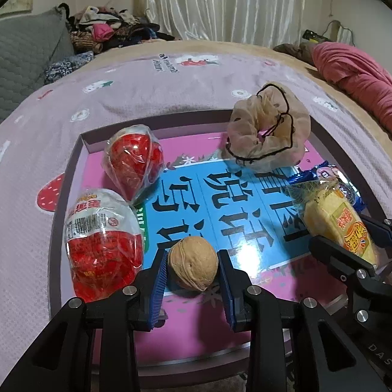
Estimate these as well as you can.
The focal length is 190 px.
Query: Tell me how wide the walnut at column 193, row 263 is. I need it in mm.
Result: Roughly 27 millimeters.
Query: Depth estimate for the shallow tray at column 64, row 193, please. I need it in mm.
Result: Roughly 135 millimeters.
